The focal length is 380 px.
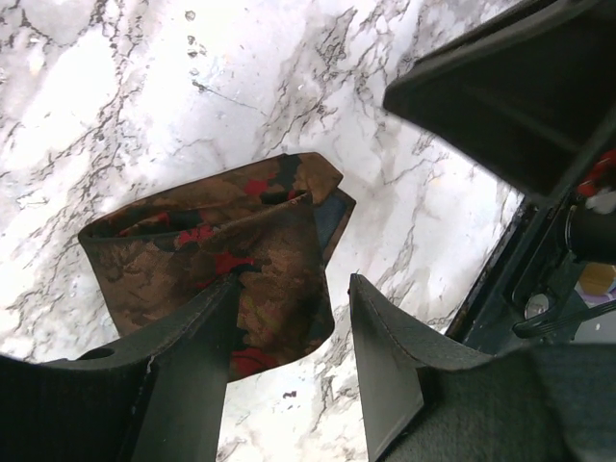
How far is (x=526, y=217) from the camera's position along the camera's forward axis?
1.060 feet

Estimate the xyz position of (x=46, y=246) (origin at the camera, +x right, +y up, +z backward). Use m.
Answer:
(-0.128, -0.005, -0.181)

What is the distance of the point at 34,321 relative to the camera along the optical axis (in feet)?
0.600

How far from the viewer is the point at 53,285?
0.184 metres

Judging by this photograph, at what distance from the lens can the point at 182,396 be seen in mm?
84

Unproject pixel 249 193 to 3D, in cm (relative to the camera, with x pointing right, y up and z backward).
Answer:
(-3.4, 2.3, -20.7)

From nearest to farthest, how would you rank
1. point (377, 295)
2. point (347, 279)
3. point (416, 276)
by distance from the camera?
1. point (377, 295)
2. point (347, 279)
3. point (416, 276)

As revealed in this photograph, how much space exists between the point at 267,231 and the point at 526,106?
10.5cm

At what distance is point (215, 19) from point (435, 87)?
12.7 centimetres

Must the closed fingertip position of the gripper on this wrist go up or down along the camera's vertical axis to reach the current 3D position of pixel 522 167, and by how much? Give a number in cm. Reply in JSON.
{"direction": "up", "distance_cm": 4.4}

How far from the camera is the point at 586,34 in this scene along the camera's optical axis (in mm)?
110

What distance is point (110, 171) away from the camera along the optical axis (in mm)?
189

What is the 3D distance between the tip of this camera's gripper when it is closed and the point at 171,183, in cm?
9.8

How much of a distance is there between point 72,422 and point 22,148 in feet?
0.562

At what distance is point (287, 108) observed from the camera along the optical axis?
8.78 inches

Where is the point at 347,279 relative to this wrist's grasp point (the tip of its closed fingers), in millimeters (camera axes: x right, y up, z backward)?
(32, -11, -106)

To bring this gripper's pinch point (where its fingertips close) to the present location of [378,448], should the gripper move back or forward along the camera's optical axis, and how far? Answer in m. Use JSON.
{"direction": "back", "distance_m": 0.061}

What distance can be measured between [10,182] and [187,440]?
0.157 metres

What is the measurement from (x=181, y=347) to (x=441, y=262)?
0.796 ft

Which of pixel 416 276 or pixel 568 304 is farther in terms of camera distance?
pixel 568 304

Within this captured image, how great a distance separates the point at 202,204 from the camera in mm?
200

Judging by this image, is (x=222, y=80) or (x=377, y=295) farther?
(x=222, y=80)

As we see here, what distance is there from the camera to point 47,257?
0.597 ft

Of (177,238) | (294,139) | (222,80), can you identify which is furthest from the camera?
(294,139)

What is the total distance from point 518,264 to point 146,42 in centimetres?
31.9

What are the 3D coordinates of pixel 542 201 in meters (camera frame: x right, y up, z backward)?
(0.084, 0.012, -0.136)
